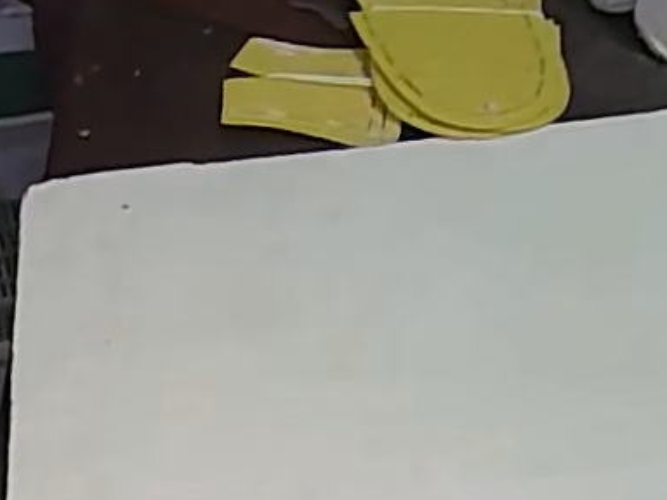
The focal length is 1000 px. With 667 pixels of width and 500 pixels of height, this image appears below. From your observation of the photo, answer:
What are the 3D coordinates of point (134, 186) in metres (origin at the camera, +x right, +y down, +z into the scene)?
(-0.086, -0.027, 0.427)

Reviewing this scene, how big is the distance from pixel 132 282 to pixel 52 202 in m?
0.07

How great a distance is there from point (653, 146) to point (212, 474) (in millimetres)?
263

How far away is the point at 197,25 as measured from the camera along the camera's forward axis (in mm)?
542

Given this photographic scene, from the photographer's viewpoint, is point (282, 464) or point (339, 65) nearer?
point (282, 464)

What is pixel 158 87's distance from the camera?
1.898 ft

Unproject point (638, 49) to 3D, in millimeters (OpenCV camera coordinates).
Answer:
(160, -105, 541)

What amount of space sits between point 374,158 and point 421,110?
36mm

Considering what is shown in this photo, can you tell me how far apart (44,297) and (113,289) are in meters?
0.03

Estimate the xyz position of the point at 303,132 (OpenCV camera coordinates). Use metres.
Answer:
(-0.014, -0.054, 0.463)

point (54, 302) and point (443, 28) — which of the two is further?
point (443, 28)

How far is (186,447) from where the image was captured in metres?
0.32

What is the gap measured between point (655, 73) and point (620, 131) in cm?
6.9

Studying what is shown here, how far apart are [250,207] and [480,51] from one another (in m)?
0.16

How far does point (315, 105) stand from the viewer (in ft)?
1.56

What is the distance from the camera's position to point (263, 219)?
40.2 cm

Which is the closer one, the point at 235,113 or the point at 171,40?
the point at 235,113

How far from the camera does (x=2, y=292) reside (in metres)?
1.49

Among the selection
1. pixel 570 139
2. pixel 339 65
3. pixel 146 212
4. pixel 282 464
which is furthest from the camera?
pixel 339 65

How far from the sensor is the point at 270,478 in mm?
309

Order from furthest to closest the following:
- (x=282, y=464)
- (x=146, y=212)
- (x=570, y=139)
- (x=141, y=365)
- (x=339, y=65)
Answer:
(x=339, y=65)
(x=570, y=139)
(x=146, y=212)
(x=141, y=365)
(x=282, y=464)

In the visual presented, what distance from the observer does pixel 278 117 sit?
470mm

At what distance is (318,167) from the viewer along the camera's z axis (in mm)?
442
